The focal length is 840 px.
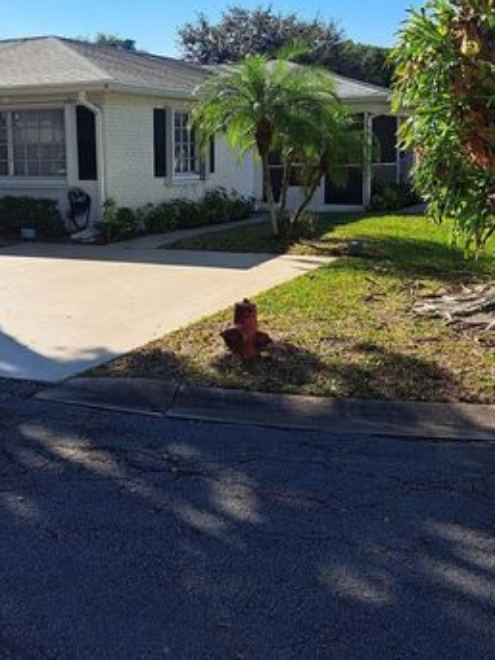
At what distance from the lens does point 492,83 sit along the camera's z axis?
23.0ft

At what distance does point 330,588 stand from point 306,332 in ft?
13.8

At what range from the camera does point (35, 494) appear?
4.39 m

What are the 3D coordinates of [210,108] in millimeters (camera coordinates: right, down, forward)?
(-577, -3460, 12824)

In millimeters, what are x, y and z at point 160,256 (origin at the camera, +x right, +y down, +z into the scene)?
(-1346, -1141, 12822)

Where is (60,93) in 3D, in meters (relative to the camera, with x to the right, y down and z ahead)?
(-3.36, -4.26, 14.53)

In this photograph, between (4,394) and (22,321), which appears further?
(22,321)

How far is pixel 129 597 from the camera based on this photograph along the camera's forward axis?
3442 mm

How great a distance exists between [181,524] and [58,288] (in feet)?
21.4

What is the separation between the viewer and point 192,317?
846 cm

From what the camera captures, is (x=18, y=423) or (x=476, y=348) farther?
(x=476, y=348)

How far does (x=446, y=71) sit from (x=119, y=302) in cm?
422

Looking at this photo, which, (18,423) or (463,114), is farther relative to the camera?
(463,114)

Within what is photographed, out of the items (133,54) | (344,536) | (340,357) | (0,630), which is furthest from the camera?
(133,54)

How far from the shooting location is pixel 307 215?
666 inches

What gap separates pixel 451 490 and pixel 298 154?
9.89m

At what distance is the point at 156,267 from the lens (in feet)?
38.4

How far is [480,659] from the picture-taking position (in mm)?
3140

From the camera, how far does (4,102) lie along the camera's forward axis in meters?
15.3

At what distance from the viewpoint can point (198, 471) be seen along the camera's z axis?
4.74 m

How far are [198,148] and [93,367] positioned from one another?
10.4 m

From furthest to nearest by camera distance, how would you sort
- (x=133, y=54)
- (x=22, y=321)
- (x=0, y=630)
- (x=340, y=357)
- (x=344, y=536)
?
(x=133, y=54), (x=22, y=321), (x=340, y=357), (x=344, y=536), (x=0, y=630)

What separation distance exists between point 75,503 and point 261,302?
16.4ft
